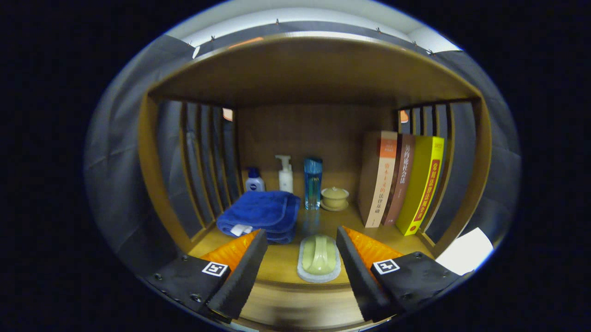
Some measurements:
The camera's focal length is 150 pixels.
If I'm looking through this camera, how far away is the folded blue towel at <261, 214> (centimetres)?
approx. 32.1 cm
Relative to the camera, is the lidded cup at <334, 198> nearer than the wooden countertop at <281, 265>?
no
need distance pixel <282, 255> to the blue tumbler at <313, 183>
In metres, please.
approx. 0.249 m
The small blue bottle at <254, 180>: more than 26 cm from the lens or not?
yes
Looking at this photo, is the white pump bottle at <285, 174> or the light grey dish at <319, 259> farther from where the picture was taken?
the white pump bottle
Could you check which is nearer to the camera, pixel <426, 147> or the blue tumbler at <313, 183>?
pixel <426, 147>
